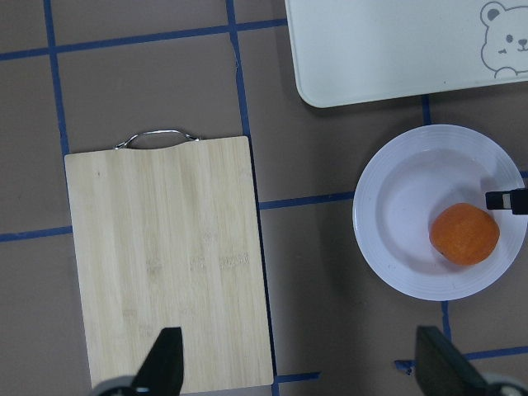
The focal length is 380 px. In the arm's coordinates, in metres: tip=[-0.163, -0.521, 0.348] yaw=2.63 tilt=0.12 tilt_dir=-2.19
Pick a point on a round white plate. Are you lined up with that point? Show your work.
Round white plate: at (435, 167)
Spot straight below the gripper: (274, 243)
Offset right in the image: about 0.210 m
Offset up in the image: about 0.097 m
Image right, in the arm's axes = (cos(yaw), sin(yaw)) = (cos(2.63), sin(2.63)) = (-0.872, 0.490)
Image up, in the arm's axes = (-sin(yaw), cos(yaw)) = (-0.490, -0.872)
Move = offset right * image right + offset up * image up = 0.210 * (-0.872, 0.490) + 0.097 * (-0.490, -0.872) = (-0.231, 0.018) m
Target = tip + move = (-0.163, -0.521) + (-0.231, 0.018) = (-0.394, -0.503) m
Distance to move = sqrt((-0.231)^2 + 0.018^2) = 0.232 m
Lined up (within 0.02 m)? 0.232 >= 0.02, so no
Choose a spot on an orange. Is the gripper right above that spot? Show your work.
Orange: at (464, 233)
Spot straight below the gripper: (274, 243)
Offset right in the image: about 0.224 m
Offset up in the image: about 0.014 m
Image right, in the arm's axes = (cos(yaw), sin(yaw)) = (cos(2.63), sin(2.63)) = (-0.872, 0.490)
Image up, in the arm's axes = (-sin(yaw), cos(yaw)) = (-0.490, -0.872)
Move = offset right * image right + offset up * image up = 0.224 * (-0.872, 0.490) + 0.014 * (-0.490, -0.872) = (-0.202, 0.098) m
Target = tip + move = (-0.163, -0.521) + (-0.202, 0.098) = (-0.365, -0.423) m
Distance to move = sqrt((-0.202)^2 + 0.098^2) = 0.225 m
Lined up (within 0.02 m)? 0.225 >= 0.02, so no
